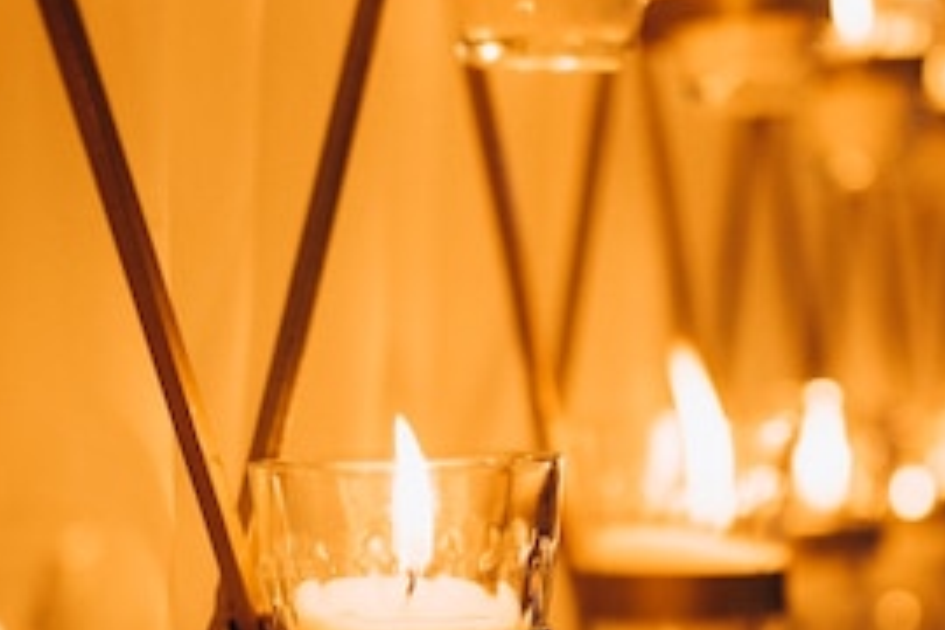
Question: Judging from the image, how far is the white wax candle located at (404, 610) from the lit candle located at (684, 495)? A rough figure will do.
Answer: 6 inches.

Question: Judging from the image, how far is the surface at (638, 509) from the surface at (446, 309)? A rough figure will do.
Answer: 4 inches.

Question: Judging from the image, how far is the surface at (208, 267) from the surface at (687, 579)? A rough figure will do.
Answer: 5 inches.

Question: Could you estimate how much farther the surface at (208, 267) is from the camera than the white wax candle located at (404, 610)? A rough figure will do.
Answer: 5 inches.

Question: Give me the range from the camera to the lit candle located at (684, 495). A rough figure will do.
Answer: 30 inches.

